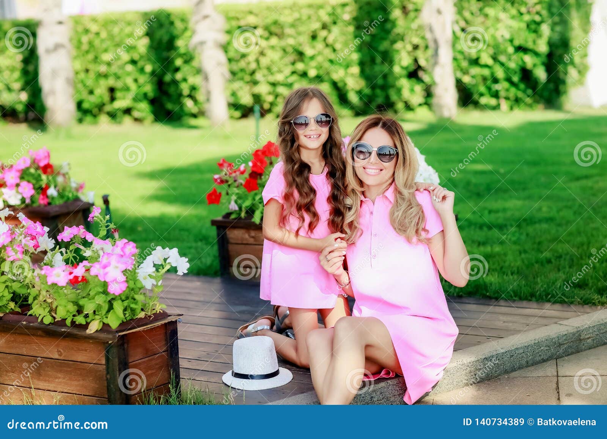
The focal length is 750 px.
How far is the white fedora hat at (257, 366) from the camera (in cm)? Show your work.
Edges: (222, 376), (293, 376)
Physical size ≈ 33.3 cm
Size in the image = 293 - 222 = 71 px
Distance = focal length · physical size / size in the image = 750 · 33.3 / 71 = 351.8 cm
